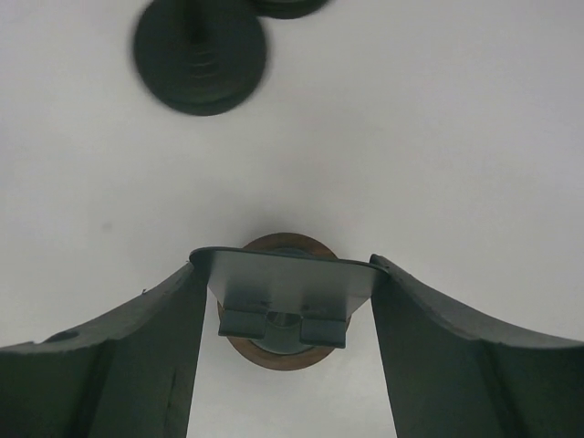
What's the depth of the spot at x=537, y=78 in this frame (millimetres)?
Approximately 313 mm
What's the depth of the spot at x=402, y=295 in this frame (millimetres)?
Approximately 107 mm
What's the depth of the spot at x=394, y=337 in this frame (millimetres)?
Approximately 117 mm
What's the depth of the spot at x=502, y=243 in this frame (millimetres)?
Approximately 282 mm
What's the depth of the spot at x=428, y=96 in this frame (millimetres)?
Approximately 302 mm
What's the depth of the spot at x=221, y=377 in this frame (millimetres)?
Approximately 250 mm
